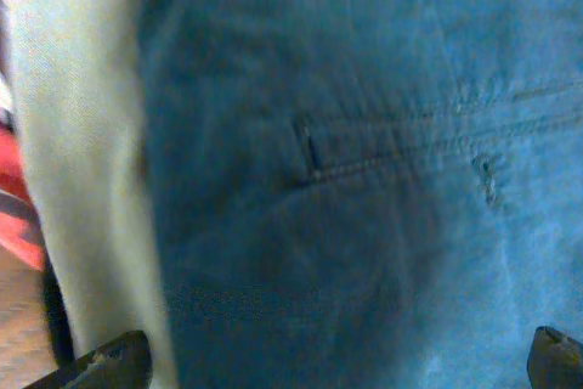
Which way should the beige garment near 74,44 slide to reach the farther side edge of the photo, right or left?
Right
To centre the navy cloth near 419,193 in the frame, would a left or right pan of the camera help?
Right
